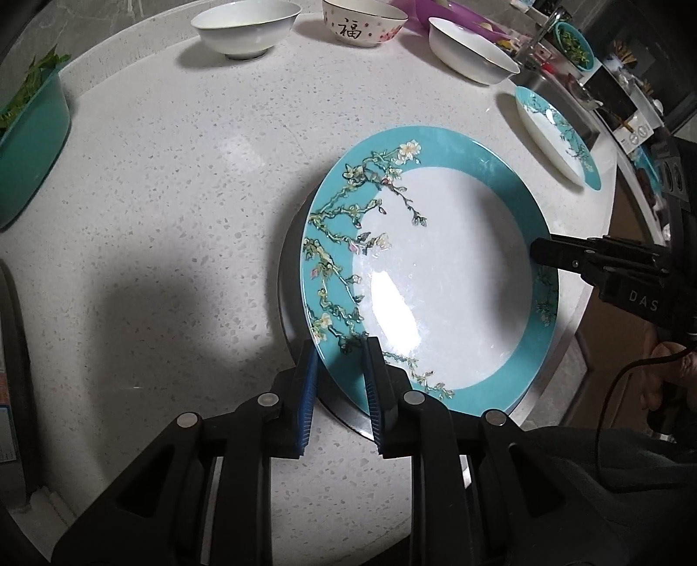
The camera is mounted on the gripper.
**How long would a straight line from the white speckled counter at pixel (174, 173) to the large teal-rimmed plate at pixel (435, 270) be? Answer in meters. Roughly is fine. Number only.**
0.19

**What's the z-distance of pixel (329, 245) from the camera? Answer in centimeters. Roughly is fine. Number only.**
13

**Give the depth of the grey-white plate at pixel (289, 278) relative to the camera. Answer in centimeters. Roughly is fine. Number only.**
14

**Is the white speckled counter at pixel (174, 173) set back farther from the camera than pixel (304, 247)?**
yes

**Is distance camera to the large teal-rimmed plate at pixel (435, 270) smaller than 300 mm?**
yes

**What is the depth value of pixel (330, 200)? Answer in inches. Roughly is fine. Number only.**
5

